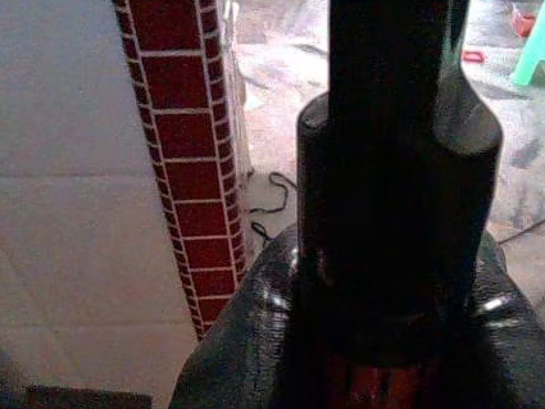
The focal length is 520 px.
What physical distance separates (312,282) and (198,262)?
494mm

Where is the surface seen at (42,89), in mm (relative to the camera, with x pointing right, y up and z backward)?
(-170, 86, -413)

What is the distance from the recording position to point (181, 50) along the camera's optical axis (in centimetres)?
39.9

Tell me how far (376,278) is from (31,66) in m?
0.401

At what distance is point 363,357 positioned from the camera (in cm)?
6.7

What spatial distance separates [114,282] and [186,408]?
1.794 ft

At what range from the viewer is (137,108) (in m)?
0.429

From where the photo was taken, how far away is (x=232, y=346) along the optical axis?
0.063 metres

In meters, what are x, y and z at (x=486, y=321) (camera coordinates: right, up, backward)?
(0.027, -0.015, -0.064)

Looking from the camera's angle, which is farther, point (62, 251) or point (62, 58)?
point (62, 251)

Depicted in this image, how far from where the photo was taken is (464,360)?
6.5 centimetres

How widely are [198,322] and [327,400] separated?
1.877 ft

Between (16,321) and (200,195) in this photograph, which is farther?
(16,321)

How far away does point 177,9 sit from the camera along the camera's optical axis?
379 millimetres

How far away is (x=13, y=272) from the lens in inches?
22.48

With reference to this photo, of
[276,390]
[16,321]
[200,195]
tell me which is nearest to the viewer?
[276,390]

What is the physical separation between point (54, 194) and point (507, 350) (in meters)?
0.482

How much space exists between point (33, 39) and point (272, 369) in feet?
1.273

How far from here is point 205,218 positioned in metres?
0.510

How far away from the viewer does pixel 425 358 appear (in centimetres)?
6.7

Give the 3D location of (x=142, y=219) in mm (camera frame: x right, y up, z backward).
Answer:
(-122, -15, -509)

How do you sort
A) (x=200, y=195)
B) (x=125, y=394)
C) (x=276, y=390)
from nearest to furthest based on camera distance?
(x=276, y=390)
(x=200, y=195)
(x=125, y=394)

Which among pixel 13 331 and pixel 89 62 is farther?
pixel 13 331
